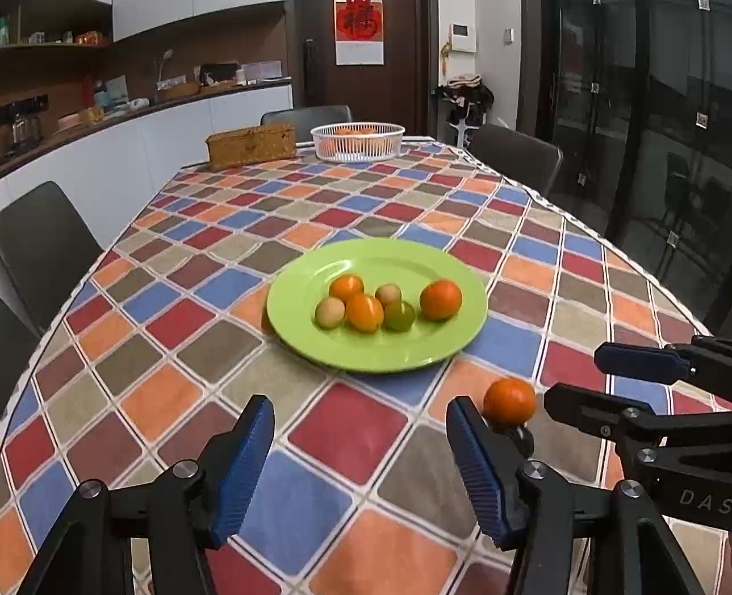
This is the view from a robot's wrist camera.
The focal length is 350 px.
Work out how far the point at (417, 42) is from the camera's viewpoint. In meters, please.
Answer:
1.994 m.
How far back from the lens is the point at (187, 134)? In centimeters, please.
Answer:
165.2 cm.
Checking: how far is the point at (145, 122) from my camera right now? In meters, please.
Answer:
1.521 m.
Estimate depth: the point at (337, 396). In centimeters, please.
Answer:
26.7 cm.
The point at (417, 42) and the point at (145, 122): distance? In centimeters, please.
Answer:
186.8 cm.
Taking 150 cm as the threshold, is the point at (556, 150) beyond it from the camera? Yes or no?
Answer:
No.
